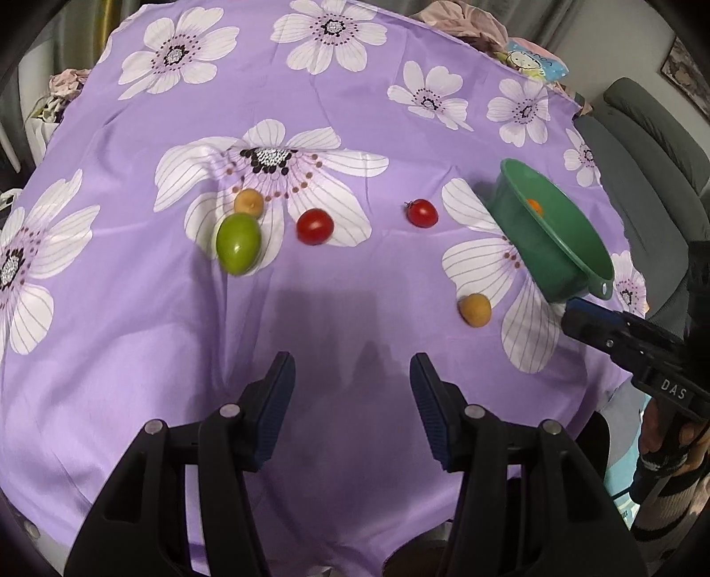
[request] Out of pixel (220, 492) and pixel (333, 372), which is closer in?
[1] pixel (333, 372) [2] pixel (220, 492)
[reply] [2]
[request] What's the range from the camera to pixel (566, 239)?
[1] 62.4 cm [2] 32.5 cm
[reply] [2]
[request] So how far away from us is pixel (149, 185) in this picture?
[1] 18.6 cm [2] 29.3 cm
[reply] [1]
[request] quick q: pixel (558, 242) farther from cam than pixel (505, 206)?
[1] Yes [2] No
[reply] [2]
[request] Camera distance of pixel (344, 224)?
[1] 6.3 cm [2] 23.5 cm [3] 12.2 cm [4] 3.3 cm
[reply] [2]
[request] How much is the distance from pixel (333, 372) to pixel (149, 185)?
[1] 23.4 cm [2] 10.9 cm
[reply] [1]
